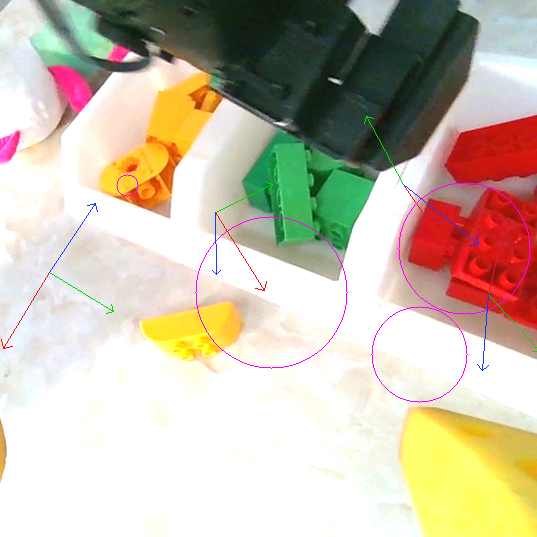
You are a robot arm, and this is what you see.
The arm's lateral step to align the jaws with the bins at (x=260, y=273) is 0.04 m to the right.
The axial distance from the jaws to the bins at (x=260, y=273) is 0.19 m.
